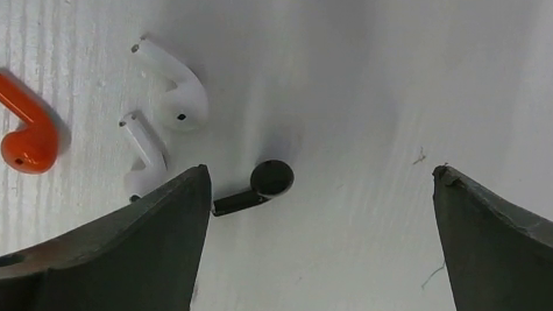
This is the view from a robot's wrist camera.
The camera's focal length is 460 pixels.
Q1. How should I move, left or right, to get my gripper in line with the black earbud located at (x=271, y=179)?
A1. Left.

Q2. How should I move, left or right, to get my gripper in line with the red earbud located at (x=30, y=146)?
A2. Left.

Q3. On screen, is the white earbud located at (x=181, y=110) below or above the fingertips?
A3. Above.

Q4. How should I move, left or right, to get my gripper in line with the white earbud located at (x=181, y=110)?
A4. Left.

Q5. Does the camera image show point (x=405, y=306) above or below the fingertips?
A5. Below.

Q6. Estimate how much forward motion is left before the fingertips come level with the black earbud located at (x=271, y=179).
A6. ~0.5cm.

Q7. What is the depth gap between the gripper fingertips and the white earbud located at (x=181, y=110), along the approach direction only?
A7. ~2.0cm.

